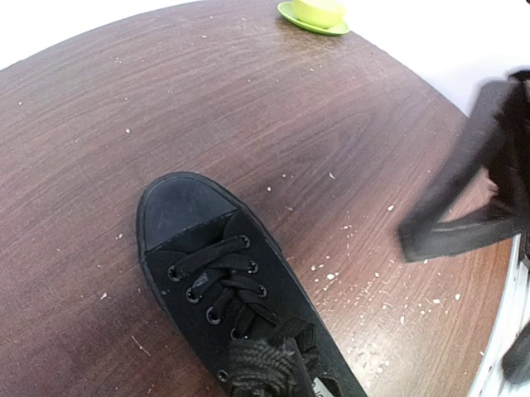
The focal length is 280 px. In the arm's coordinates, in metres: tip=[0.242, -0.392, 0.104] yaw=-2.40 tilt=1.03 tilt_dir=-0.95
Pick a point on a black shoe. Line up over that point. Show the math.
Black shoe: at (219, 275)
Spot straight below the gripper: (245, 360)
Gap right in the image ≈ -0.022 m
Gap up in the image ≈ 0.043 m
Image right, in the arm's axes = (cos(yaw), sin(yaw)) = (cos(-2.40), sin(-2.40)) = (-0.737, -0.675)
Image up, in the arm's axes = (-sin(yaw), cos(yaw)) = (0.675, -0.737)
Move = gap right * image right + gap up * image up = -0.022 * (-0.737, -0.675) + 0.043 * (0.675, -0.737) = (0.045, -0.017) m
Goal = tip + move = (0.242, -0.392) + (0.045, -0.017) = (0.287, -0.409) m
Distance to move = sqrt(0.045^2 + (-0.017)^2) = 0.048 m
Already lined up (within 0.02 m)? 0.048 >= 0.02, so no
